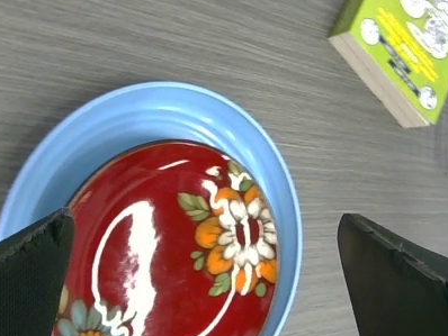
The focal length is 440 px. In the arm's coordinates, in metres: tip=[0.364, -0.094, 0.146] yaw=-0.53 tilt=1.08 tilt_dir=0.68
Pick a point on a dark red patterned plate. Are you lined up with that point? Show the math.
Dark red patterned plate: pixel (162, 274)
Where the gripper would land if it went straight down: (98, 213)
Error right in the picture ≈ 0.042 m
Error up in the picture ≈ -0.037 m
Picture right, in the arm's axes = (cos(yaw), sin(yaw)) = (cos(-0.53), sin(-0.53)) = (0.863, -0.506)
Picture up, in the arm's axes = (-sin(yaw), cos(yaw)) = (0.506, 0.863)
Move = error right × picture right + error up × picture up = 0.042 × (0.863, -0.506) + (-0.037) × (0.506, 0.863) = (0.018, -0.053) m
New position = tip + move = (0.364, -0.094) + (0.018, -0.053) = (0.382, -0.147) m
Distance to move = √(0.018² + (-0.053)²) = 0.056 m
Lined up (within 0.02 m)? 0.056 ≥ 0.02, so no
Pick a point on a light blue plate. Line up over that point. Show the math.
Light blue plate: pixel (140, 111)
Where the gripper would land if it went straight down: (98, 213)
Error right in the picture ≈ 0.022 m
Error up in the picture ≈ 0.058 m
Picture right, in the arm's axes = (cos(yaw), sin(yaw)) = (cos(-0.53), sin(-0.53)) = (0.863, -0.506)
Picture up, in the arm's axes = (-sin(yaw), cos(yaw)) = (0.506, 0.863)
Move = error right × picture right + error up × picture up = 0.022 × (0.863, -0.506) + 0.058 × (0.506, 0.863) = (0.048, 0.039) m
New position = tip + move = (0.364, -0.094) + (0.048, 0.039) = (0.412, -0.055) m
Distance to move = √(0.048² + 0.039²) = 0.062 m
Lined up to begin with (within 0.02 m)? 0.062 ≥ 0.02, so no
